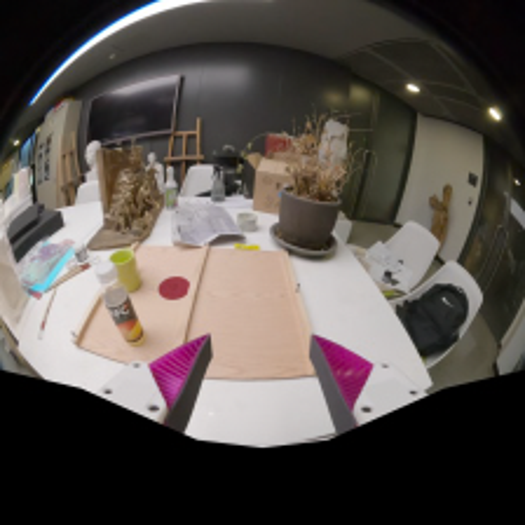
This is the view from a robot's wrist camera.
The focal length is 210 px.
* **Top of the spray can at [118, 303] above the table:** 14.7 centimetres.
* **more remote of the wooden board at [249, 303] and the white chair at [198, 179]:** The white chair.
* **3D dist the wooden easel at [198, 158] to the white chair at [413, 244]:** 244.2 centimetres.
